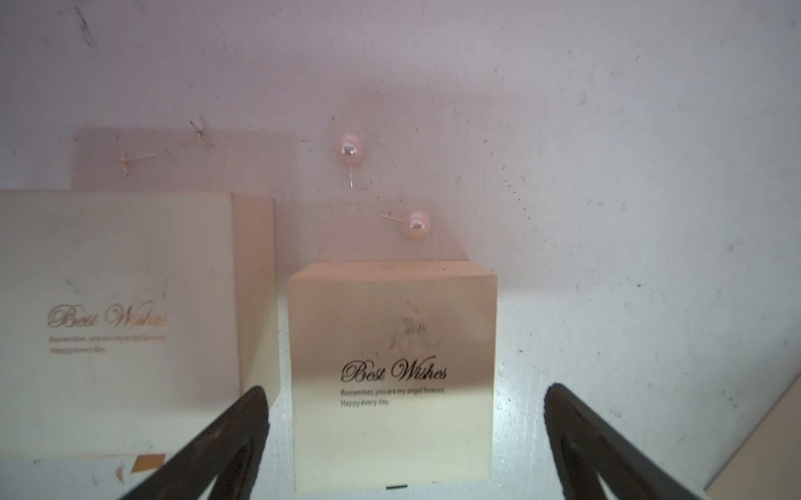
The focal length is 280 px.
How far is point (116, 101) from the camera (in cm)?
12.5
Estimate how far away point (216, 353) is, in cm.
10.3
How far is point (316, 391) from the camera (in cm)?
10.8
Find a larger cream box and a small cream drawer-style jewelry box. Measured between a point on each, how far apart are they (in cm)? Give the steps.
Larger cream box: pixel (117, 303), depth ≈ 9.9 cm
Small cream drawer-style jewelry box: pixel (392, 346), depth ≈ 11.0 cm
Offset across the image ≈ 9.9 cm
Depth offset = 11.0 - 9.9 = 1.1 cm
Straight-line distance = sqrt(offset across the image^2 + depth offset^2) = sqrt(9.9^2 + 1.1^2) = 10.0 cm
